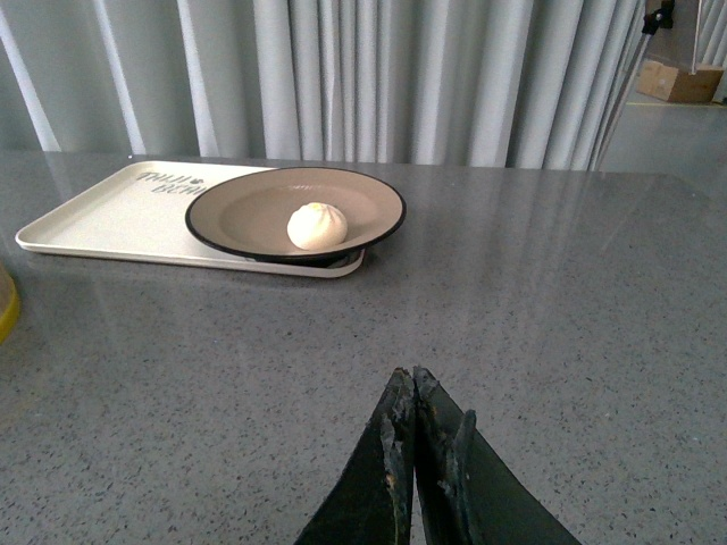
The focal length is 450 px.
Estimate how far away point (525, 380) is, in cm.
33.3
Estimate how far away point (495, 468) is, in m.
0.069
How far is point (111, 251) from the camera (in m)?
0.453
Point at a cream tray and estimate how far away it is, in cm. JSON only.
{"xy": [101, 211], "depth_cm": 55.7}
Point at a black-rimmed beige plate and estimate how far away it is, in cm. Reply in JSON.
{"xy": [245, 209], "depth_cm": 50.9}
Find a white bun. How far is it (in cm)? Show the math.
Position in the image: (317, 225)
Opposite edges: (287, 226), (347, 226)
Span in the image = 347 - 287 = 60 px
Physical span ≈ 5.7 cm
Depth = focal length · physical span / span in the image = 450 · 5.7 / 60 = 42.8 cm
